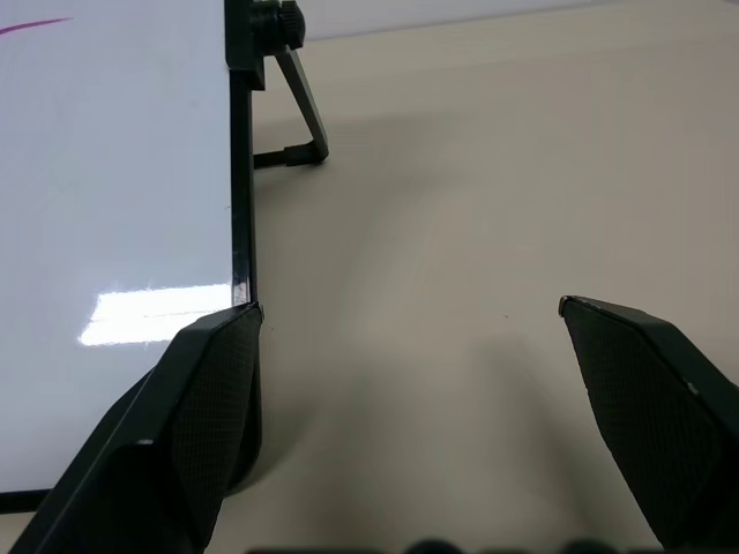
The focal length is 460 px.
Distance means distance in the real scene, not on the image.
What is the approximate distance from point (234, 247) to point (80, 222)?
0.05 m

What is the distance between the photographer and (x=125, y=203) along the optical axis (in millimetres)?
129

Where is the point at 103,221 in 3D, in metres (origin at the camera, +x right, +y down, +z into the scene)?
(-0.073, -0.016, 0.127)

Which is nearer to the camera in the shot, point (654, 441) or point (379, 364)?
point (654, 441)

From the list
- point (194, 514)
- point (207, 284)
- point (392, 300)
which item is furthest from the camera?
point (392, 300)

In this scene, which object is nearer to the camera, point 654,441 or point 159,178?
point 654,441

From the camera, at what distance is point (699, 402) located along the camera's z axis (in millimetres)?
62

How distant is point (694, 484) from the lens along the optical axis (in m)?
0.06

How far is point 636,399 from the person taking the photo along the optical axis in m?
0.08

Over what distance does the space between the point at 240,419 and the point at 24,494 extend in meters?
0.07

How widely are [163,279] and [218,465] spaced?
0.06 m

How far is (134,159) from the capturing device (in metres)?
0.13

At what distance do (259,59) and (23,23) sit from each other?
0.08 m

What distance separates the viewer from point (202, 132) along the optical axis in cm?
13.6

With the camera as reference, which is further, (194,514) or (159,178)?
(159,178)

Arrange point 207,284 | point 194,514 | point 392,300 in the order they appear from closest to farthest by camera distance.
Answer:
1. point 194,514
2. point 207,284
3. point 392,300

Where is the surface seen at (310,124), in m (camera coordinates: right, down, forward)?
(-0.022, -0.064, 0.190)

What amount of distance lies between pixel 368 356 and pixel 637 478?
0.292 feet

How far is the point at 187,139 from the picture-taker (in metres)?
0.14

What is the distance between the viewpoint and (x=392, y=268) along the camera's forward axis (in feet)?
0.59

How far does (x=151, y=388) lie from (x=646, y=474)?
0.260 ft

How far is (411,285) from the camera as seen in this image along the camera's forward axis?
17.3 cm

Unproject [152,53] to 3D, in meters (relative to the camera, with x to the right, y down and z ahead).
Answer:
(-0.067, -0.072, 0.144)
